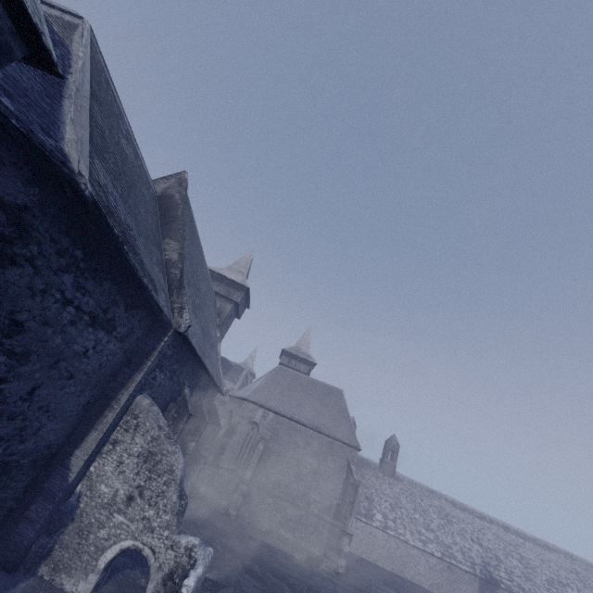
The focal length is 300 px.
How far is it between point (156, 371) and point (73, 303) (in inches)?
179

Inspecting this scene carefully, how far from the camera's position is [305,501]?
21.6 meters

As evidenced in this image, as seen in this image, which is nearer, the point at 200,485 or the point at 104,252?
the point at 104,252

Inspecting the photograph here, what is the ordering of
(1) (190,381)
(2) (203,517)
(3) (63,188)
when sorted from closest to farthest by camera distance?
(3) (63,188)
(1) (190,381)
(2) (203,517)

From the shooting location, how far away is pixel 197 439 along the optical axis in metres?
16.3

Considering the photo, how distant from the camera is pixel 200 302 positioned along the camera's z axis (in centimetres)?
1620

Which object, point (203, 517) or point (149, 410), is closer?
point (149, 410)

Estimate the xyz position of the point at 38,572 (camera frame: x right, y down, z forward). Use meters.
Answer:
(-6.55, 7.00, 7.53)

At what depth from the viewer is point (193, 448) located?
635 inches

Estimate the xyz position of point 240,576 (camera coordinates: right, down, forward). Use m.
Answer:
(-2.40, 11.98, 12.67)

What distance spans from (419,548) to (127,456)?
3423 centimetres

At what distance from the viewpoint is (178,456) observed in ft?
29.5

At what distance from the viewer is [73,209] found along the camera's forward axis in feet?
18.1

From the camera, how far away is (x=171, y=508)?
27.1ft

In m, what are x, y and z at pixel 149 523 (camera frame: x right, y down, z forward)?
(-4.01, 6.22, 8.10)

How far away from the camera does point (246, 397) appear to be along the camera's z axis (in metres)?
25.4

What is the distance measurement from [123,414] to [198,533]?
412 inches

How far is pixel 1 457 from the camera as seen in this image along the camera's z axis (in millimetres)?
6344

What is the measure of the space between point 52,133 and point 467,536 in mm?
47364

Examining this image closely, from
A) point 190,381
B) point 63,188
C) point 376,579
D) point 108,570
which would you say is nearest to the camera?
point 63,188

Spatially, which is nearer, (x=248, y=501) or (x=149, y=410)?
(x=149, y=410)

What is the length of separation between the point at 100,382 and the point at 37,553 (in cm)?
422

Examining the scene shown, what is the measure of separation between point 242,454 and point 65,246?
22483 mm
